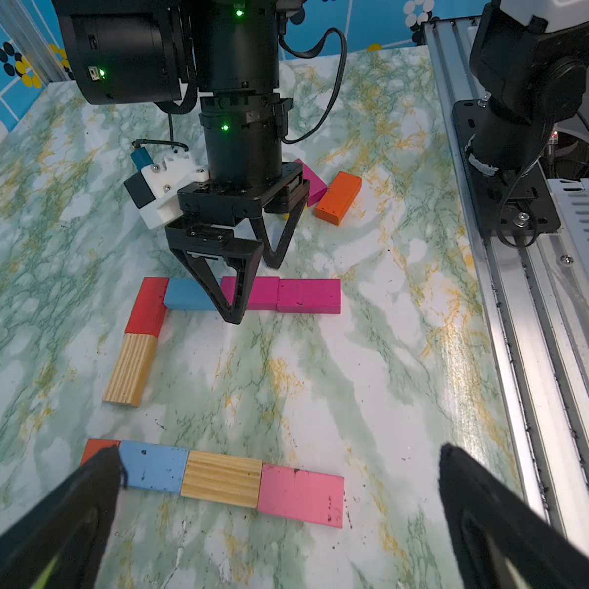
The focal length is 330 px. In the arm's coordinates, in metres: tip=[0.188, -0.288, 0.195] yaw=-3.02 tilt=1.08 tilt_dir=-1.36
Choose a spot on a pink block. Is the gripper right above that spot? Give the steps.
Pink block: at (301, 495)
Spot straight below the gripper: (312, 496)
Gap right in the picture ≈ -0.007 m
Gap up in the picture ≈ 0.001 m
Picture right, in the arm's axes = (cos(yaw), sin(yaw)) = (cos(-3.02), sin(-3.02)) = (-0.993, -0.121)
Picture up, in the arm's axes = (-sin(yaw), cos(yaw)) = (0.121, -0.993)
Move = gap right × picture right + gap up × picture up = -0.007 × (-0.993, -0.121) + 0.001 × (0.121, -0.993) = (0.007, 0.000) m
Target = tip + move = (0.188, -0.288) + (0.007, 0.000) = (0.195, -0.288) m
Distance to move = √(0.007² + 0.000²) = 0.007 m
Lined up (within 0.02 m)? 0.007 < 0.02, so yes
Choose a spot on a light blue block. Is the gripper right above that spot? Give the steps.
Light blue block: at (153, 464)
Spot straight below the gripper: (312, 496)
Gap right in the picture ≈ -0.122 m
Gap up in the picture ≈ 0.021 m
Picture right, in the arm's axes = (cos(yaw), sin(yaw)) = (cos(-3.02), sin(-3.02)) = (-0.993, -0.121)
Picture up, in the arm's axes = (-sin(yaw), cos(yaw)) = (0.121, -0.993)
Move = gap right × picture right + gap up × picture up = -0.122 × (-0.993, -0.121) + 0.021 × (0.121, -0.993) = (0.124, -0.006) m
Target = tip + move = (0.188, -0.288) + (0.124, -0.006) = (0.312, -0.294) m
Distance to move = √(0.124² + (-0.006)²) = 0.124 m
Lined up (within 0.02 m)? 0.124 ≥ 0.02, so no
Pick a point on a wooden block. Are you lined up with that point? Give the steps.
Wooden block: at (222, 478)
Spot straight below the gripper: (312, 496)
Gap right in the picture ≈ -0.066 m
Gap up in the picture ≈ 0.011 m
Picture right, in the arm's axes = (cos(yaw), sin(yaw)) = (cos(-3.02), sin(-3.02)) = (-0.993, -0.121)
Picture up, in the arm's axes = (-sin(yaw), cos(yaw)) = (0.121, -0.993)
Move = gap right × picture right + gap up × picture up = -0.066 × (-0.993, -0.121) + 0.011 × (0.121, -0.993) = (0.067, -0.003) m
Target = tip + move = (0.188, -0.288) + (0.067, -0.003) = (0.255, -0.291) m
Distance to move = √(0.067² + (-0.003)²) = 0.067 m
Lined up (within 0.02 m)? 0.067 ≥ 0.02, so no
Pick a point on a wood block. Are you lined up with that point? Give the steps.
Wood block: at (343, 189)
Spot straight below the gripper: (312, 496)
Gap right in the picture ≈ 0.056 m
Gap up in the picture ≈ 0.275 m
Picture right, in the arm's axes = (cos(yaw), sin(yaw)) = (cos(-3.02), sin(-3.02)) = (-0.993, -0.121)
Picture up, in the arm's axes = (-sin(yaw), cos(yaw)) = (0.121, -0.993)
Move = gap right × picture right + gap up × picture up = 0.056 × (-0.993, -0.121) + 0.275 × (0.121, -0.993) = (-0.022, -0.280) m
Target = tip + move = (0.188, -0.288) + (-0.022, -0.280) = (0.166, -0.568) m
Distance to move = √((-0.022)² + (-0.280)²) = 0.281 m
Lined up (within 0.02 m)? 0.281 ≥ 0.02, so no
